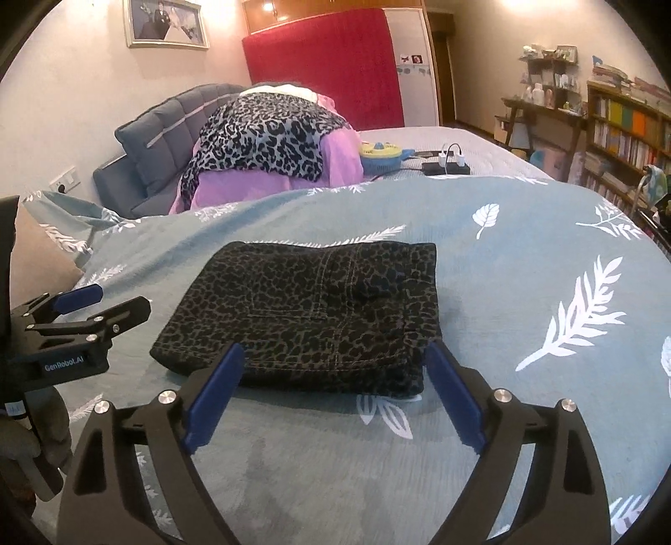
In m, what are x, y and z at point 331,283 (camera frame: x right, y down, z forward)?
(-0.001, 0.008, 0.254)

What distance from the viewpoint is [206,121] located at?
4.464 feet

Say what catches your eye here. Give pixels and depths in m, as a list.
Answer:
- folded pants (310, 310): 0.249 m
- bed (503, 268): 0.280 m
- toy (380, 157): 1.016 m
- power strip (447, 168): 0.960 m

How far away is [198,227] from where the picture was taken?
1.588 feet

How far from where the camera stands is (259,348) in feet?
0.708

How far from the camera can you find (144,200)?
0.974 metres

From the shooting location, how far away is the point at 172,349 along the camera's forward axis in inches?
8.64

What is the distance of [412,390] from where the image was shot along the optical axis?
0.191 metres

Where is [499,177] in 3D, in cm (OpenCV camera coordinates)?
(33.8, -19.6, 41.7)

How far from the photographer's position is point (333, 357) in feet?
0.598

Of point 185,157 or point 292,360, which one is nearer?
point 292,360

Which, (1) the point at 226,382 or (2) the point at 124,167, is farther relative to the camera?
(2) the point at 124,167

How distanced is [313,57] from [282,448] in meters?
3.314

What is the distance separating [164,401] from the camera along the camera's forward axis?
0.223 feet

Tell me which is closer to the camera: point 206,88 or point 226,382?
point 226,382

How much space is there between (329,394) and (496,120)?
3704 mm

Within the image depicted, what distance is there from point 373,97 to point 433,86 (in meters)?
1.000

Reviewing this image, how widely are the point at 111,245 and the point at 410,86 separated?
3.554 m
